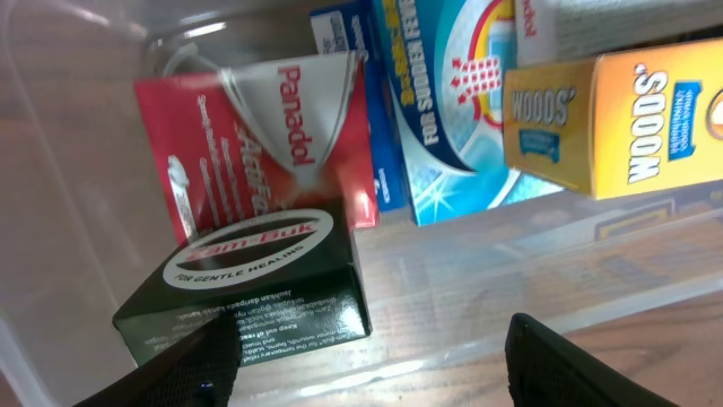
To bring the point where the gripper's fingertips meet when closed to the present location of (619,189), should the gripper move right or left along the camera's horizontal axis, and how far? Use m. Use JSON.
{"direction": "right", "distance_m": 0.079}

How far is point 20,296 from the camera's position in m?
0.183

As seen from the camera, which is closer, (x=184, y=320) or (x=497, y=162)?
(x=184, y=320)

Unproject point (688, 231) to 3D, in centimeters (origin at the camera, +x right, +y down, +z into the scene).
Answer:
(18.5, 1.5, 20.7)

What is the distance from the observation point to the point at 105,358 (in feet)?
0.637

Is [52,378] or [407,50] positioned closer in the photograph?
[407,50]

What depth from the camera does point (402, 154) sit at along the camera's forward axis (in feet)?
0.515

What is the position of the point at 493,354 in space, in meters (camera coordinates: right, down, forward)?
(0.076, 0.088, 0.215)

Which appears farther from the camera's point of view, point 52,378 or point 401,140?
point 52,378

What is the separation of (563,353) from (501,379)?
17.3 centimetres

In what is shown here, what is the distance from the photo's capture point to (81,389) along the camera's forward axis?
0.645 feet

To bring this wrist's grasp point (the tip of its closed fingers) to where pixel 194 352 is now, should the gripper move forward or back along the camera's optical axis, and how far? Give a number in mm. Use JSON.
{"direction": "back", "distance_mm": 18}

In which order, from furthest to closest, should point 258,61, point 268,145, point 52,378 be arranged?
point 52,378 → point 258,61 → point 268,145

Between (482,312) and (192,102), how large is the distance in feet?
0.591

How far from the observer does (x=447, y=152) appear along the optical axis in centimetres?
16.0

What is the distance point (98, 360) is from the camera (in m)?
0.194

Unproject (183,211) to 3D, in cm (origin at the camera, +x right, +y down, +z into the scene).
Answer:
(-7.4, 0.3, 15.0)

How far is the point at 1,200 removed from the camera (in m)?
0.172

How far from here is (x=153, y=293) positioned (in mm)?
104

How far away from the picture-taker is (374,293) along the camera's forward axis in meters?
0.199

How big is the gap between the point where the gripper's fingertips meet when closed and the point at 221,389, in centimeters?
3.7

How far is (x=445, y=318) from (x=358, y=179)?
4.10 inches

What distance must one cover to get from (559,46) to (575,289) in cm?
14.2

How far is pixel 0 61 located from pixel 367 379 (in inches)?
9.24

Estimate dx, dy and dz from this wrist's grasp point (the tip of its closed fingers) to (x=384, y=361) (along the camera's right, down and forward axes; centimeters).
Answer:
(1.2, 5.6, 11.4)

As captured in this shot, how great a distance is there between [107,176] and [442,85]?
0.161m

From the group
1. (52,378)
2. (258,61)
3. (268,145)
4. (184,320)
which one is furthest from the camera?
(52,378)
